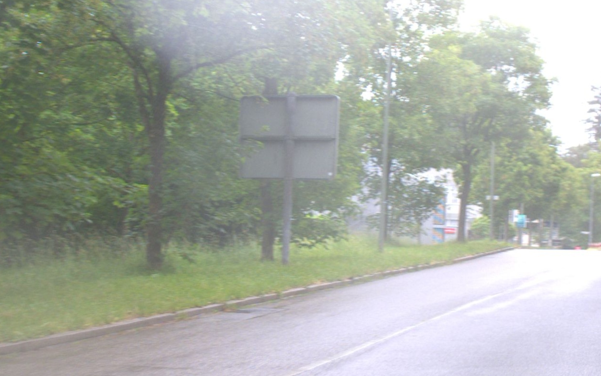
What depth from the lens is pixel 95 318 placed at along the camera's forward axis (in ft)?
66.1

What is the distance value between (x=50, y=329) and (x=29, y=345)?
1.21 meters

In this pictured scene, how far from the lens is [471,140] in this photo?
72784mm

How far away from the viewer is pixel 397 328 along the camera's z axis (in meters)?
21.8

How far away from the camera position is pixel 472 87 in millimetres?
64380

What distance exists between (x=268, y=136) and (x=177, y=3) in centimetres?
1294

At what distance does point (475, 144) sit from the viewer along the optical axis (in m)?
64.5

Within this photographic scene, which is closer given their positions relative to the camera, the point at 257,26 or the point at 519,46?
the point at 257,26

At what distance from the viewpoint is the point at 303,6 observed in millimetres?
32792

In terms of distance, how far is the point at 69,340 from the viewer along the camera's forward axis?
61.7 feet

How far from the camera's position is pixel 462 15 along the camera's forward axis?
222 feet

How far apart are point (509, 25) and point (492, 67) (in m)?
3.15

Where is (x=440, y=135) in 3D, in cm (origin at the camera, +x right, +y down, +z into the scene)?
(568, -213, 6697)

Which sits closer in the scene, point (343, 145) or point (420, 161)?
point (343, 145)

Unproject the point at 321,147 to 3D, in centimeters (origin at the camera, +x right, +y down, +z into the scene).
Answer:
(49, -96, 3937)

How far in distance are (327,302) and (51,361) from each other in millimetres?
12017

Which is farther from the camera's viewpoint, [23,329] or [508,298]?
[508,298]

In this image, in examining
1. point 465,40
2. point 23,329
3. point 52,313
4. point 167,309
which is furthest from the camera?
point 465,40

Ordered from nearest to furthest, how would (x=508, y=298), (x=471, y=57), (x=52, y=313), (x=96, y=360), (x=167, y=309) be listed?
1. (x=96, y=360)
2. (x=52, y=313)
3. (x=167, y=309)
4. (x=508, y=298)
5. (x=471, y=57)

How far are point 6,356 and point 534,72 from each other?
59293mm

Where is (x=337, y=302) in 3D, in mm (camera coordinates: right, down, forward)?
(646, 1961, 28271)

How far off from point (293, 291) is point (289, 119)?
1010 centimetres

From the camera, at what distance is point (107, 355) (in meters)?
17.4
